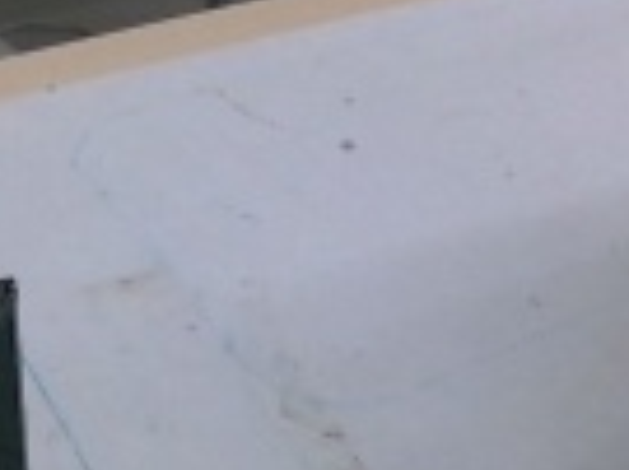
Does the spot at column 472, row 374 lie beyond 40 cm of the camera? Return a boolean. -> False
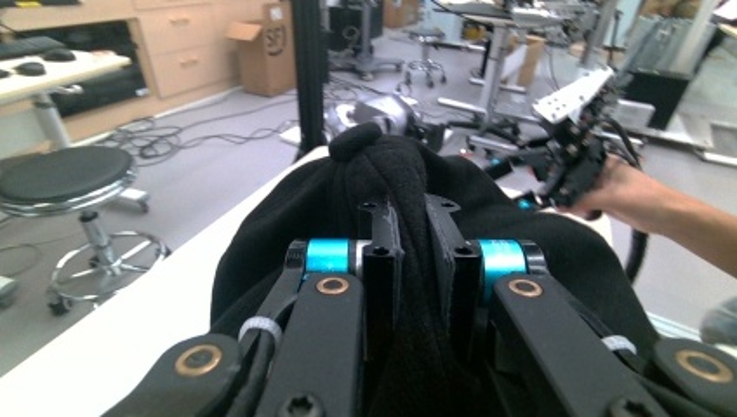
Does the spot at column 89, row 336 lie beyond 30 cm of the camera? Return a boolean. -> True
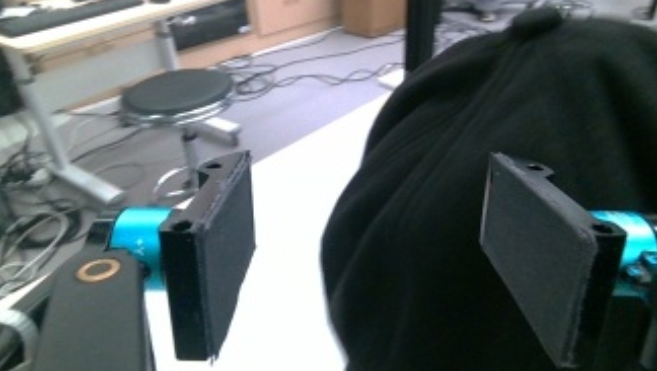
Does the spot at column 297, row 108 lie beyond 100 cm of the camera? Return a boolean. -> True
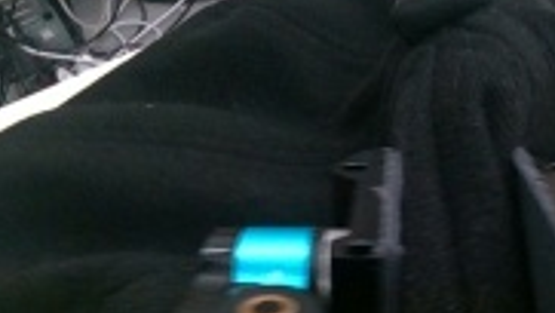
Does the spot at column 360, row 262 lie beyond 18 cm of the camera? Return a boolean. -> False
